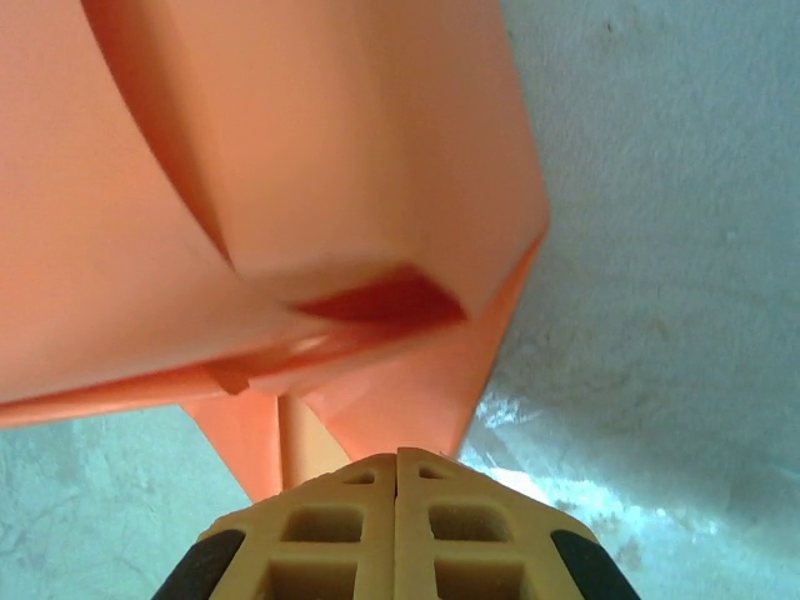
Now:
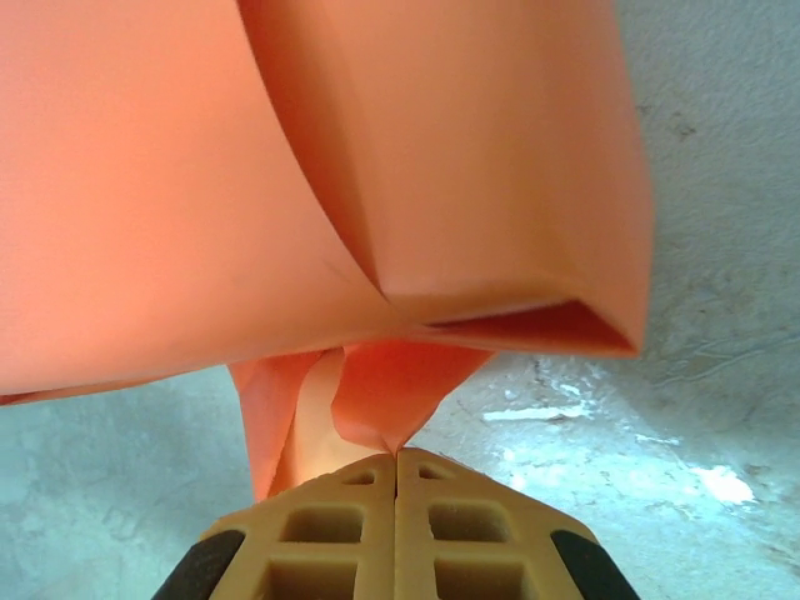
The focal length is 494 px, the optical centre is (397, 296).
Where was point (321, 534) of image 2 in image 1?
on the gripper
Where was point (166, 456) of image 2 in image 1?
[53, 467]
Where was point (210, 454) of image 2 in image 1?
[98, 467]
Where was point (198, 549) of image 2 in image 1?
on the gripper
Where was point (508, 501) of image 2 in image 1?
on the gripper
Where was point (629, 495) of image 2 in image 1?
hidden
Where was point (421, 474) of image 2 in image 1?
on the gripper
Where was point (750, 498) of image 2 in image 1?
hidden
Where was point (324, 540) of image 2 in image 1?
on the gripper
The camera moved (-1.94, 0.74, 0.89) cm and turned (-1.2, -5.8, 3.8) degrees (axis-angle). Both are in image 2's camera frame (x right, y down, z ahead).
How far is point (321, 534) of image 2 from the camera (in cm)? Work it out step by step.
Match in image 1: it moves with the camera, so can't triangulate
Estimated depth ≈ 7.3 cm
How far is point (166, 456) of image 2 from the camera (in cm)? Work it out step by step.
Match in image 1: (53, 467)
Lens distortion: small
Without the rotation = (53, 467) rotated by (1.2, 5.8, -3.8) degrees = (135, 465)
Parallax in x = 135 − 166 = -31 px
Pixels from centre = 135 − 397 = -262 px
Depth = (focal length × move right − pixels from centre × move ahead) / parallax = (494 × (-1.94) − (-262) × 0.89) / (-31) = (-958.36 − (-233.18)) / (-31) = -725.18 / (-31) = 23.4 cm
